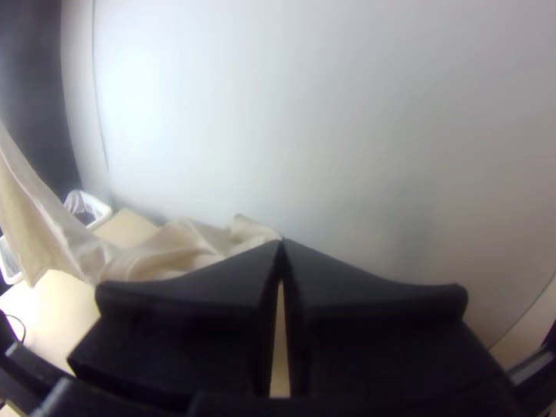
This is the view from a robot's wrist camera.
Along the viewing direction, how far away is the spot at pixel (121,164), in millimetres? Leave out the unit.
1043

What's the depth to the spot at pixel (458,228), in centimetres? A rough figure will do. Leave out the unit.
53

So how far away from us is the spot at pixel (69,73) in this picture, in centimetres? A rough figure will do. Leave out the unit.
101

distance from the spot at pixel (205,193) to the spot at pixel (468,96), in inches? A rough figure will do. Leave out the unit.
31

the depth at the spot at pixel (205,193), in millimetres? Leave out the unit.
846

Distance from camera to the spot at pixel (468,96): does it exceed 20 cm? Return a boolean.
true

